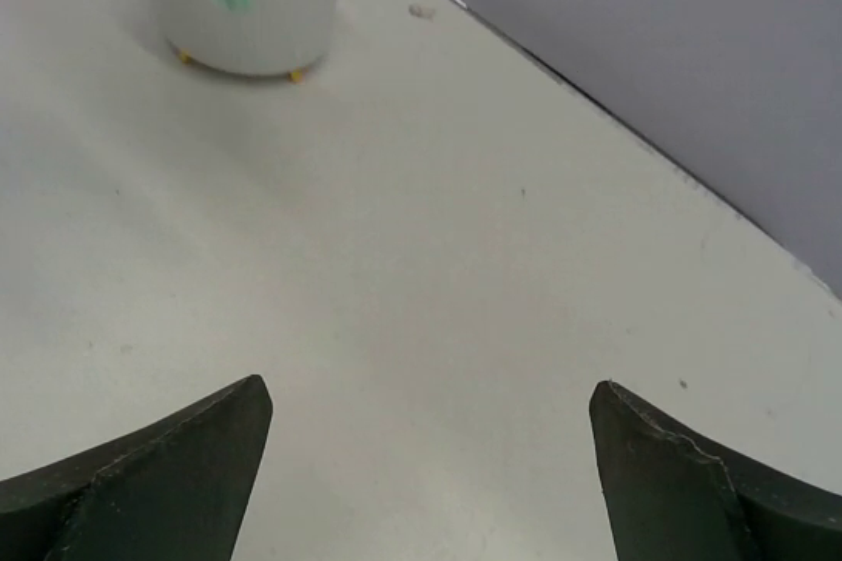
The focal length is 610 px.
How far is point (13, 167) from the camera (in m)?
0.396
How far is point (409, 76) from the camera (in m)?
0.570
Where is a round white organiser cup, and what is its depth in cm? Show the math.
Location: (279, 34)
Edge pixels: (154, 7), (331, 21)
Apparent size = sqrt((331 - 154)**2 + (21 - 7)**2) = 178 px
Real size ~ 13.5 cm
Distance from the camera = focal length * real size / apparent size = 610 * 13.5 / 178 = 46.3 cm
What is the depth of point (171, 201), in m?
0.415
